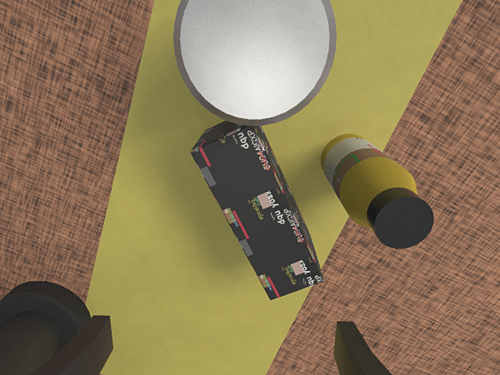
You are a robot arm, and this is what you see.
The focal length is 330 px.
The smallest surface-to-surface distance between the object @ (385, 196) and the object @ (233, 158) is 3.1 cm.
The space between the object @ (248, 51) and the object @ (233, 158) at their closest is 0.5 cm.
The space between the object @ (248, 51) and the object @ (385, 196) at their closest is 5.6 cm.
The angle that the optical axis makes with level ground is 69 degrees.
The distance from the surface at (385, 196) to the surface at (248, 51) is 10.0 cm.
